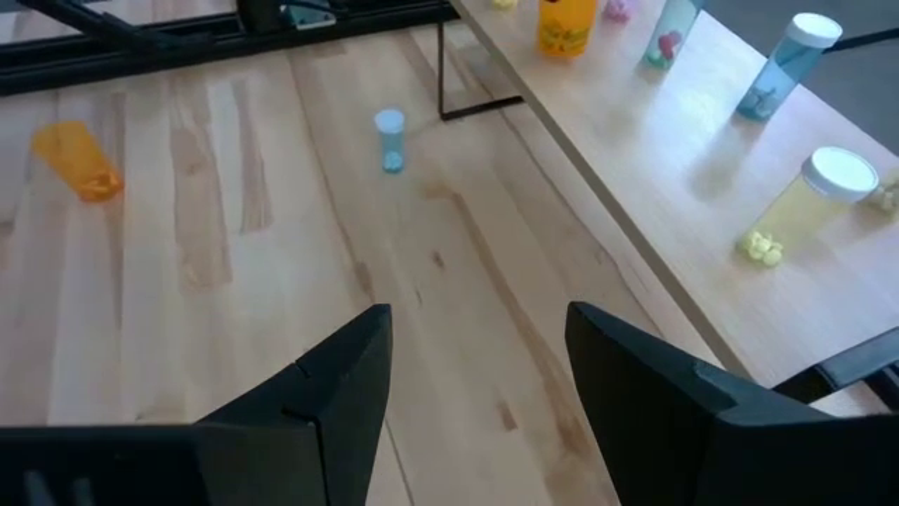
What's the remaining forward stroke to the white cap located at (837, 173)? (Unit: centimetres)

9.4 centimetres.

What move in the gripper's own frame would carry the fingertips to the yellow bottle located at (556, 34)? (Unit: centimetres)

6.8 centimetres to the right, then 8.6 centimetres up, then 26.4 centimetres forward.

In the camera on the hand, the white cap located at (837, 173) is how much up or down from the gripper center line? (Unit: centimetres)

1.9 centimetres up.

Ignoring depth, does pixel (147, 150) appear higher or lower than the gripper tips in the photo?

Higher.

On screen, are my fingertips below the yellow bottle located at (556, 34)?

Yes.

